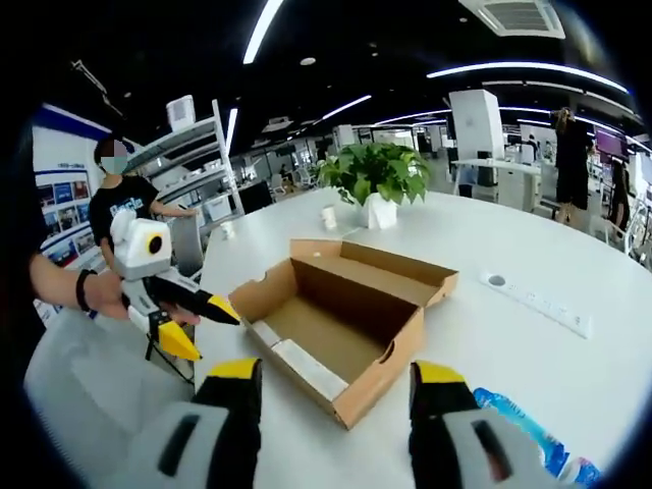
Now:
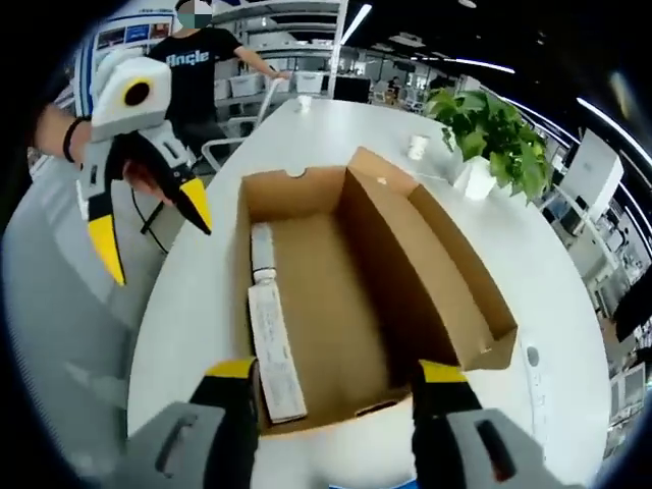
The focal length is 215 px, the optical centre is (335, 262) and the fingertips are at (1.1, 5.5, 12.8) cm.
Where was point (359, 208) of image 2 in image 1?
[312, 278]
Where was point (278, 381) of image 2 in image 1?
[324, 380]
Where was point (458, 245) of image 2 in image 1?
[395, 262]
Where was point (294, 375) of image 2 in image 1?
[330, 372]
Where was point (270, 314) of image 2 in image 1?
[296, 352]
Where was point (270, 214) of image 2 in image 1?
[257, 315]
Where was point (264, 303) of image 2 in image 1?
[289, 350]
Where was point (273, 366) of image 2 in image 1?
[315, 374]
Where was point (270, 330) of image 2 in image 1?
[300, 359]
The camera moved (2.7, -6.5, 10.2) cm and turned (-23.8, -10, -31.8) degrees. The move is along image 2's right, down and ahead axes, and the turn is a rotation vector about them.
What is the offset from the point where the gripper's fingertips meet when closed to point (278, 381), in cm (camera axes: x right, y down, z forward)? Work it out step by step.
In image 1: (324, 380)
Lens distortion: large, but it has little effect on this depth
Without the rotation = (324, 380) rotated by (23.8, 10, 31.8) degrees = (329, 273)
Parallax in y = 273 - 381 = -108 px
Pixels from centre = 273 - 262 = 11 px
Depth = (focal length * move down - pixels from centre * move ahead) / parallax = (215 * (-6.5) - 11 * 10.2) / (-108) = (-1397.5 - 112.2) / (-108) = -1509.7 / (-108) = 14.0 cm
Right of the camera ~ -4.3 cm
Down from the camera ~ 9.0 cm
Offset = (right, down, depth) - fingertips = (-4.3, 9.0, 14.0) - (1.1, 5.5, 12.8) = (-5.4, 3.5, 1.2) cm
Between the fingers? no
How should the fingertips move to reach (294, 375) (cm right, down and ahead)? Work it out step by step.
In image 1: (330, 372)
Lens distortion: large, but it has little effect on this depth
Without the rotation = (330, 372) rotated by (23.8, 10, 31.8) degrees = (337, 271)
Parallax in y = 271 - 375 = -104 px
Pixels from centre = 271 - 262 = 9 px
Depth = (focal length * move down - pixels from centre * move ahead) / parallax = (215 * (-6.5) - 9 * 10.2) / (-104) = (-1397.5 - 91.8) / (-104) = -1489.3 / (-104) = 14.3 cm
Right of the camera ~ -3.1 cm
Down from the camera ~ 8.5 cm
Offset = (right, down, depth) - fingertips = (-3.1, 8.5, 14.3) - (1.1, 5.5, 12.8) = (-4.2, 3.0, 1.5) cm
Between the fingers? no
